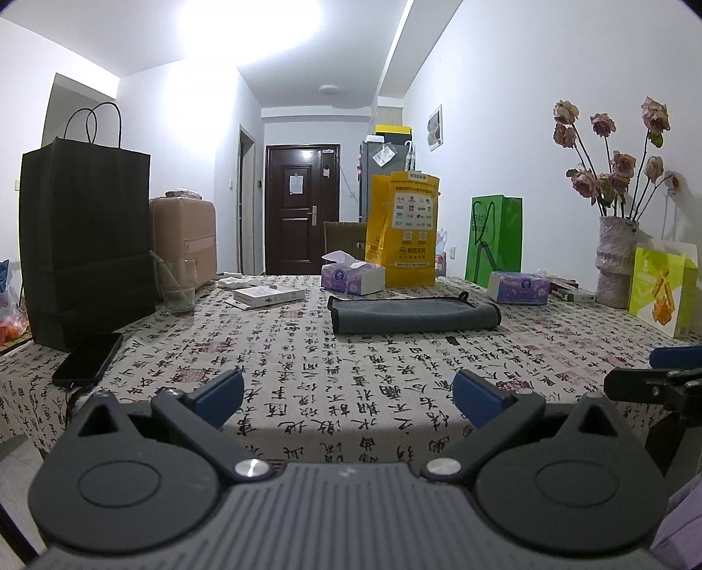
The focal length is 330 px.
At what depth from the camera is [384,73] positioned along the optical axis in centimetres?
296.8

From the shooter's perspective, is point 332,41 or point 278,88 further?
point 278,88

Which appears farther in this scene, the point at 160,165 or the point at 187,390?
the point at 160,165

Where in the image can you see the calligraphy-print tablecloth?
(351, 373)

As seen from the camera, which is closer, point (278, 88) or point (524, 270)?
point (524, 270)

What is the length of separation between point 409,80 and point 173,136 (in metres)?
2.56

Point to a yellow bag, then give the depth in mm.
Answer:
(406, 228), 810 mm

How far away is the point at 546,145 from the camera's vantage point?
41.73 inches

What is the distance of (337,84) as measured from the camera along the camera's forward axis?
355.7 centimetres

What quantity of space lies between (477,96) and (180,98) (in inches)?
107.70

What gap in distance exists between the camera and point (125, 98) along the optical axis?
243.4cm

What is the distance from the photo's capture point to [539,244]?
3.961 feet

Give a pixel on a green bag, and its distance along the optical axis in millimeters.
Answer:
[496, 237], 830 millimeters

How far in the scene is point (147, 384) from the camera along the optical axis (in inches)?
12.01

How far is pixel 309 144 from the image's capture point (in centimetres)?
469.5

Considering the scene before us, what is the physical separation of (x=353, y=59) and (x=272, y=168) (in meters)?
2.34

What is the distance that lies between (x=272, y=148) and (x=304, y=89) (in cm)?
123.1

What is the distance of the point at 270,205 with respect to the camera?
15.838ft

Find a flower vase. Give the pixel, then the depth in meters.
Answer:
[614,263], 0.627 meters

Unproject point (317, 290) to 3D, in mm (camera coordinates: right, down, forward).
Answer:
(-79, -5, 809)

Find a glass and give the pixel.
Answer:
[178, 285]

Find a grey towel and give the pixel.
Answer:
(415,314)

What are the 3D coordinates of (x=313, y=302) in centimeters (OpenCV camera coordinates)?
(-7.6, 2.2, 68.7)
